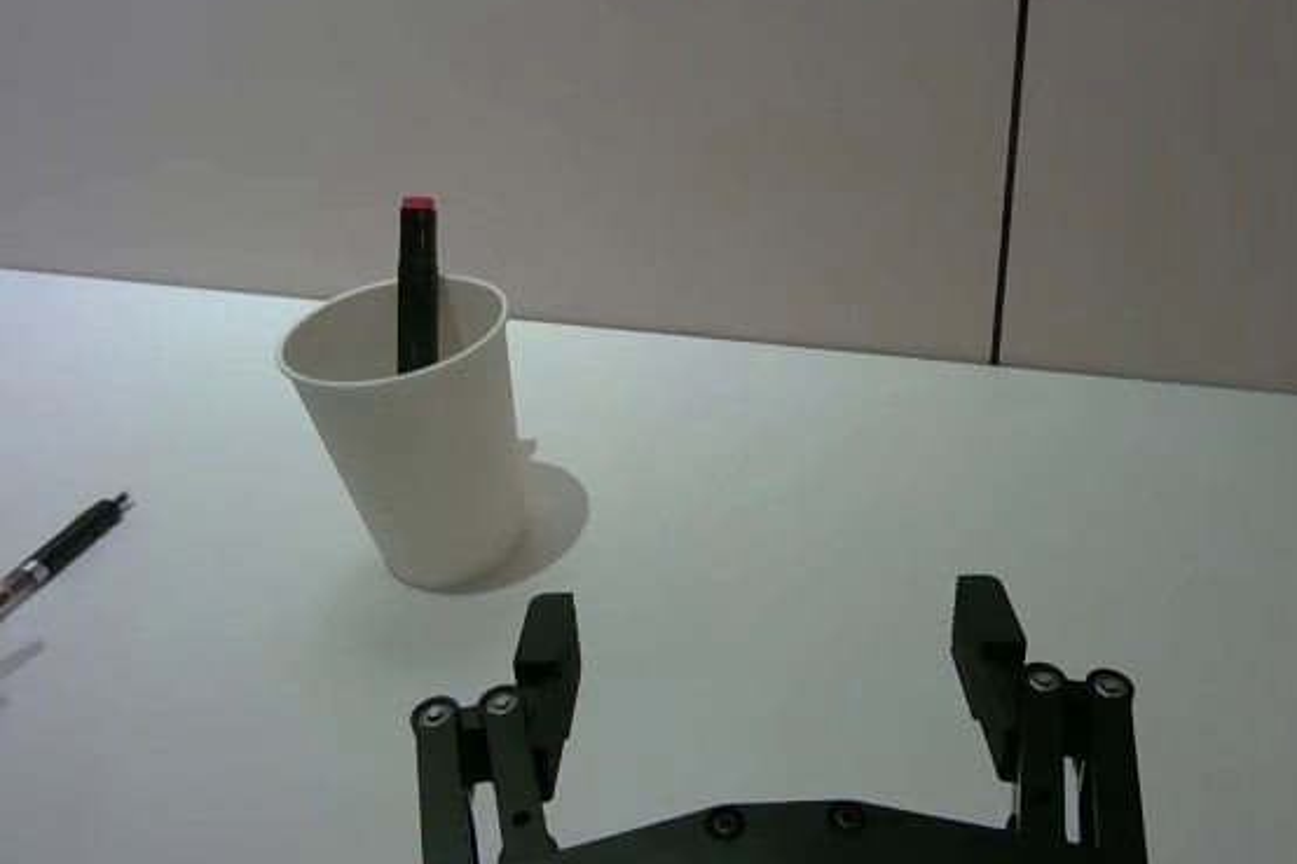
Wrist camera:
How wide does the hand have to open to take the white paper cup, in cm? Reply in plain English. Just about 7.2 centimetres.
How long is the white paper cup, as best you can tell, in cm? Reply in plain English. 13.1 centimetres or so.
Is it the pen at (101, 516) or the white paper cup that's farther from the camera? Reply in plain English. It would be the pen.
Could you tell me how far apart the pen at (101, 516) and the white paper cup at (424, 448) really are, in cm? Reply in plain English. Estimated: 21.3 centimetres.
